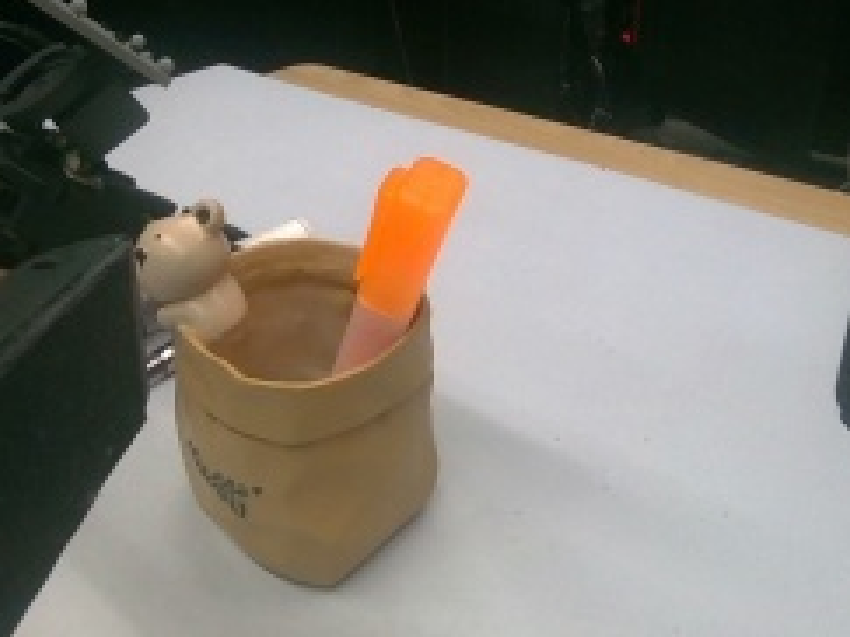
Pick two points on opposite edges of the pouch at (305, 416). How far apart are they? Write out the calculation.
Physical size ~ 10.3 cm
Opposite edges: (299, 243), (311, 586)
Size in the image = sqrt((311 - 299)**2 + (586 - 243)**2) = 343 px
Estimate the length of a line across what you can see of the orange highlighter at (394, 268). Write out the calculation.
Physical size ~ 1.8 cm
Opposite edges: (363, 256), (428, 282)
Size in the image = sqrt((428 - 363)**2 + (282 - 256)**2) = 70 px
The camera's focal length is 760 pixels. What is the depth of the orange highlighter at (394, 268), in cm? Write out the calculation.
Depth = focal length * physical size / size in the image = 760 * 1.8 / 70 = 19.5 cm
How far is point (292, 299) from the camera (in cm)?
25.9
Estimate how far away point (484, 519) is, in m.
0.242
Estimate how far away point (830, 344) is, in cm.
31.5
